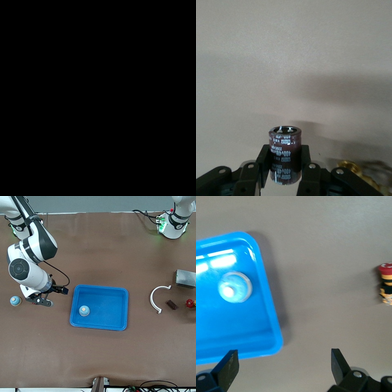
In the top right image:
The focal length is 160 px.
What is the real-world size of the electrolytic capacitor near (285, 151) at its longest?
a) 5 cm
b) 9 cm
a
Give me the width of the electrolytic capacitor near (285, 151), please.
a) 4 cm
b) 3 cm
b
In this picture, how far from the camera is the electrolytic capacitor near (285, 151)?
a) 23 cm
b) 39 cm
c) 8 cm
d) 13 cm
d
